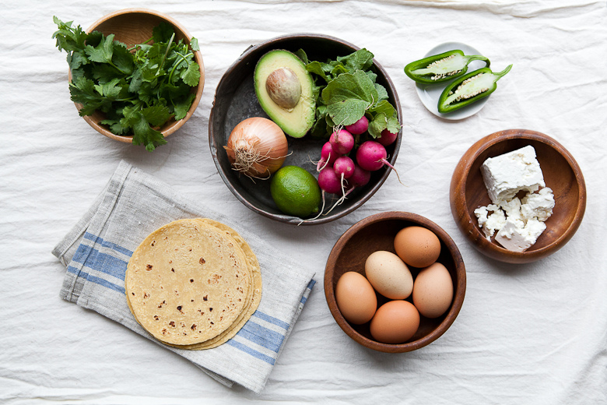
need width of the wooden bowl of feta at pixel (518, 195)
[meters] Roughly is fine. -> 0.15 meters.
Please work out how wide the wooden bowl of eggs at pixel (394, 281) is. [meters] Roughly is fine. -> 0.15 meters.
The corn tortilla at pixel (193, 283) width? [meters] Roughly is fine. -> 0.14 meters.
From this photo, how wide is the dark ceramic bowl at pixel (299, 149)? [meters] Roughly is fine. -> 0.21 meters.
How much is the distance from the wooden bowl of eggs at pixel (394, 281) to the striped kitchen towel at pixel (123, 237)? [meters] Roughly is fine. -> 0.31 meters.
